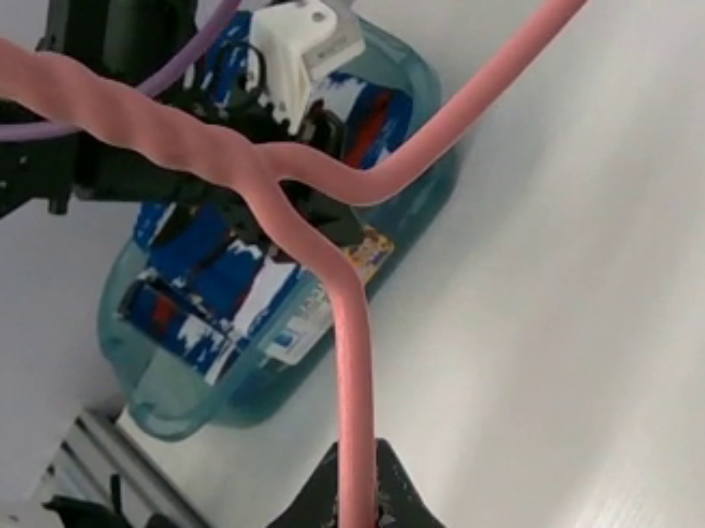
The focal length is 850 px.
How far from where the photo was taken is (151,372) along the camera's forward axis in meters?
0.723

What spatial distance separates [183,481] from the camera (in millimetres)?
744

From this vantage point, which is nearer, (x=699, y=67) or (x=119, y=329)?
(x=699, y=67)

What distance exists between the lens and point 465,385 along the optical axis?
583 mm

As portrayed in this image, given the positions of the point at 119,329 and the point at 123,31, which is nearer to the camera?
the point at 123,31

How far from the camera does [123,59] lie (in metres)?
0.442

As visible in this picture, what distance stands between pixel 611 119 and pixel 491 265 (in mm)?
132

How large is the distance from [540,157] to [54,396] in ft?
1.824

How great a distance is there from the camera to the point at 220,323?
2.407ft

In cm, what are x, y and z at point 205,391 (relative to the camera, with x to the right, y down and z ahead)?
(-11.5, 10.1, 65.9)

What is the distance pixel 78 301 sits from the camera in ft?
2.831

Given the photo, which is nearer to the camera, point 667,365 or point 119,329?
point 667,365

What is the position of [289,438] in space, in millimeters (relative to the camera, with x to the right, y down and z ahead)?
(-51, 143, 678)

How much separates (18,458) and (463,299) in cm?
52.7

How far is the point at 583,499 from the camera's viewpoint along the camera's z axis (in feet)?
1.606

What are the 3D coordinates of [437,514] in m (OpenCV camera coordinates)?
(0.057, 0.169, 0.554)

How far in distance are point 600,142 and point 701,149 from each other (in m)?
0.075

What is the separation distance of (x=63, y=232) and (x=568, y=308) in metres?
0.512

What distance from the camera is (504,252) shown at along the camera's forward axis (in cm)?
61.0

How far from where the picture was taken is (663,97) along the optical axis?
1.885ft

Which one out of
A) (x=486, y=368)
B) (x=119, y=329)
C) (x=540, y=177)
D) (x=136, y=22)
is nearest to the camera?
(x=136, y=22)

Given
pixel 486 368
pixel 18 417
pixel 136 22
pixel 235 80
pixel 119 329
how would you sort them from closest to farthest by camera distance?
pixel 136 22 → pixel 235 80 → pixel 486 368 → pixel 119 329 → pixel 18 417

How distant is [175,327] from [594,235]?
0.378m
